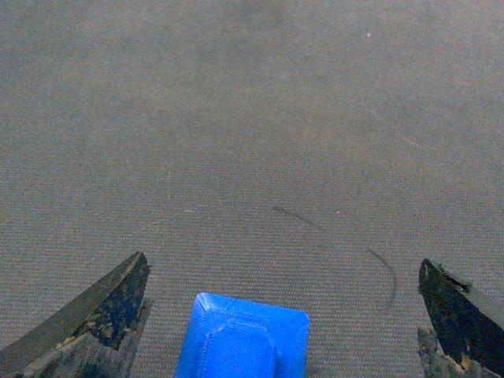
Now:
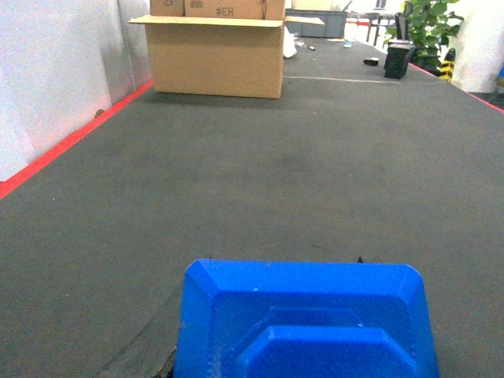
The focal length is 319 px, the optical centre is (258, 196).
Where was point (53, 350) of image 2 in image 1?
out of view
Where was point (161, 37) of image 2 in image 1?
out of view
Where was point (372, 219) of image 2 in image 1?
[393, 139]
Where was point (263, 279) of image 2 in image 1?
moved
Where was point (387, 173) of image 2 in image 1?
[426, 33]
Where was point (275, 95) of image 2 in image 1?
out of view
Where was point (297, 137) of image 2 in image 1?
out of view
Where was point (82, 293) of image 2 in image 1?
out of view
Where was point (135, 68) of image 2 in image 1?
out of view
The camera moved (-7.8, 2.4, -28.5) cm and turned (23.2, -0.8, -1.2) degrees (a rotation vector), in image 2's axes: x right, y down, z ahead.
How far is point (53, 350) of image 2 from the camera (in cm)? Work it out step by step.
Same point in image 1: out of view, so can't triangulate
Estimated depth ~ 33.9 cm
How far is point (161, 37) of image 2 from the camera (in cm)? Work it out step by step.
Same point in image 1: out of view, so can't triangulate
Estimated depth ~ 107.2 cm
